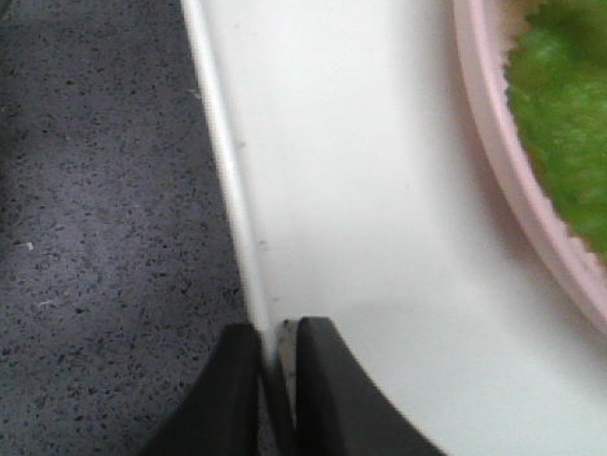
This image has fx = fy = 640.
Which sits further from the lens, point (121, 77) or point (71, 345)?
point (121, 77)
Could you estimate how much farther point (60, 381) is from the camera than point (476, 410)? In millimetres, please. No need to be exact.
117
Determine the distance from point (60, 381) to point (121, 77). In millimetres, please. No need to be exact.
149
Give me the range from the camera to point (462, 454). In millimetres, please. No need to be exact.
138
